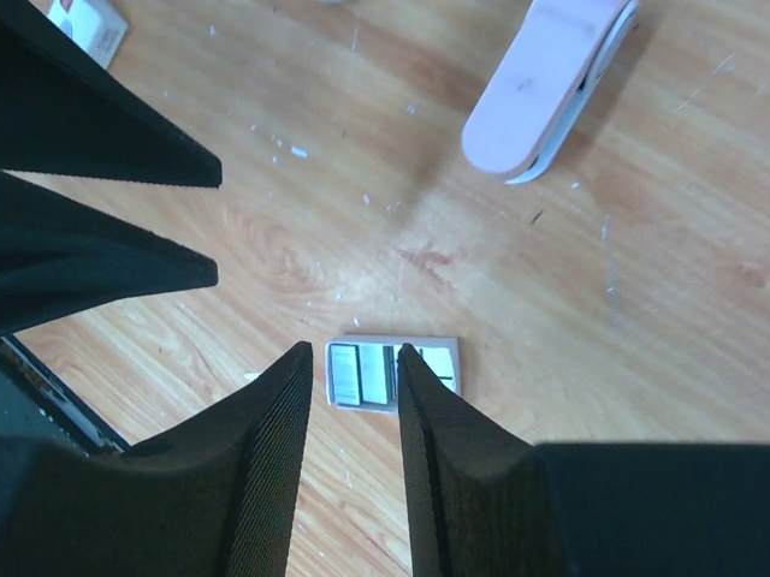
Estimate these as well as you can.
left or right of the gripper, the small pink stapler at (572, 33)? My answer: right.
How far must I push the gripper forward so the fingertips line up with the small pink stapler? Around 6.8 cm to go.
